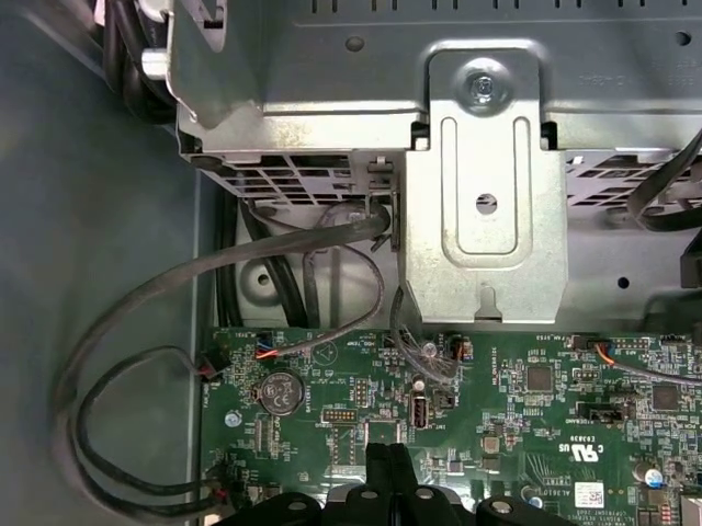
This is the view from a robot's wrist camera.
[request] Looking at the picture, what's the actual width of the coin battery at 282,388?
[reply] 2.2 centimeters.
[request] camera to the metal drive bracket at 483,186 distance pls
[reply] 13.0 centimeters.
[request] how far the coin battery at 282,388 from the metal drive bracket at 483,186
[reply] 13.1 centimeters.
